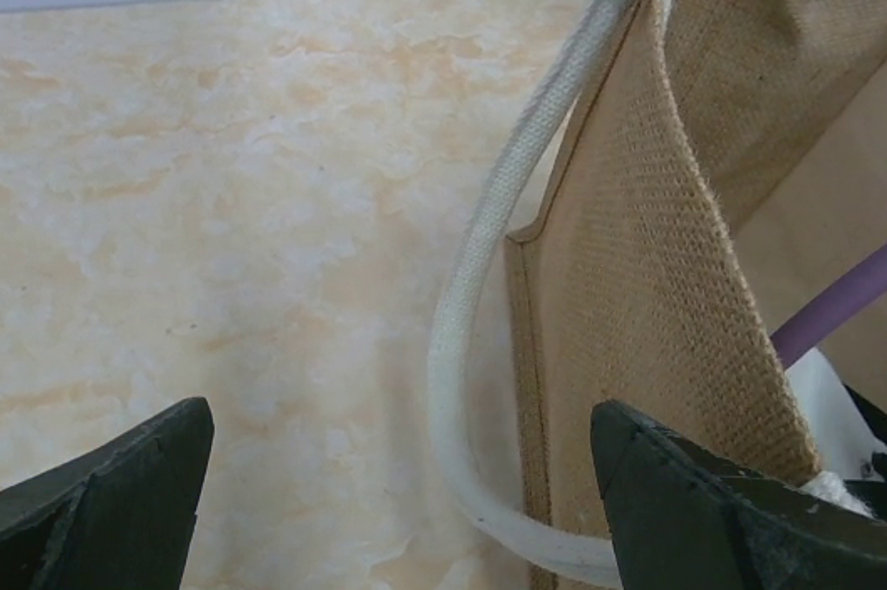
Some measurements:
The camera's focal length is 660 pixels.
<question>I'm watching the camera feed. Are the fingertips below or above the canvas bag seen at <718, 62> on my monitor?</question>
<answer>below</answer>
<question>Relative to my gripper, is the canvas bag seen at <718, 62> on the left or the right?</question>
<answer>right</answer>
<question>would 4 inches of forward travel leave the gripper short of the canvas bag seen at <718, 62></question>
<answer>yes</answer>
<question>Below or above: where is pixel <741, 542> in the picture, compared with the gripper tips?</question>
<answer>below</answer>
